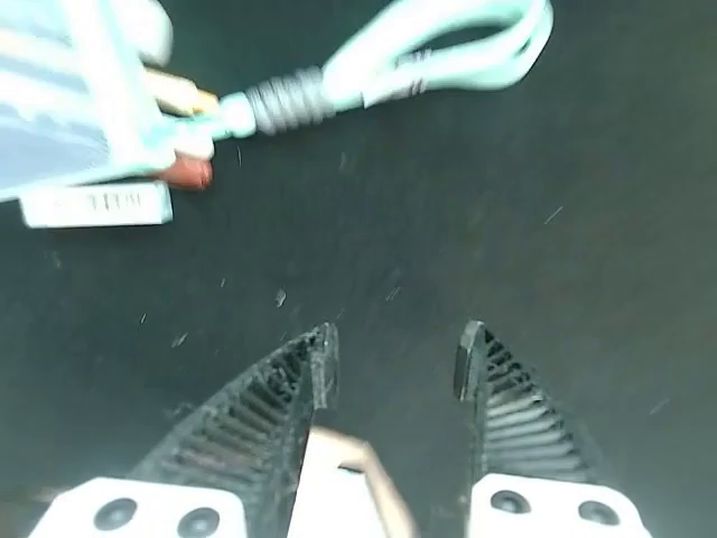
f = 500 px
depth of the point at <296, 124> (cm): 24.1
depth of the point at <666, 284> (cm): 26.2
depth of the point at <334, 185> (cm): 24.7
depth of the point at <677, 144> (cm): 25.0
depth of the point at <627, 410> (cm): 27.4
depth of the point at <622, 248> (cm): 25.8
